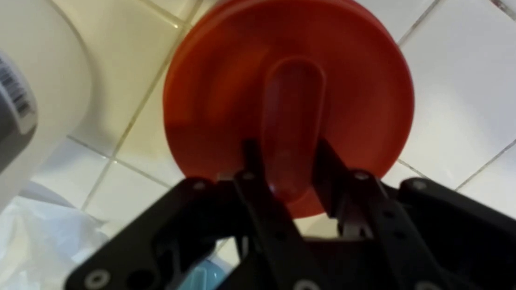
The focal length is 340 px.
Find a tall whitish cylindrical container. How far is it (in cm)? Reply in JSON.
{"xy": [9, 83], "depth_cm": 13.9}
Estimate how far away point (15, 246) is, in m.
0.254
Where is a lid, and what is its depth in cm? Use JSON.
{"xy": [288, 73], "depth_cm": 14.3}
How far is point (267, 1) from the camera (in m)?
0.137
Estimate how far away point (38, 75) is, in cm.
15.9
